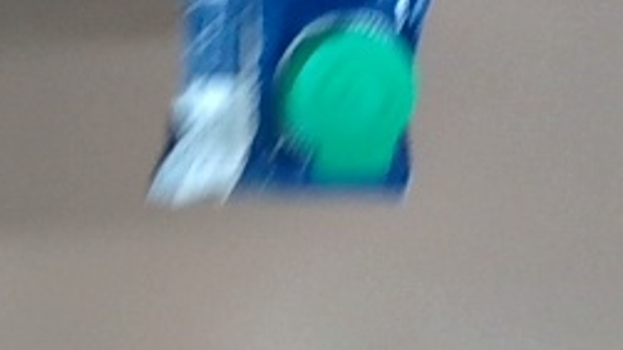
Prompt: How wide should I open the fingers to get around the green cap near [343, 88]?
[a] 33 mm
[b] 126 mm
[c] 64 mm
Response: [a] 33 mm

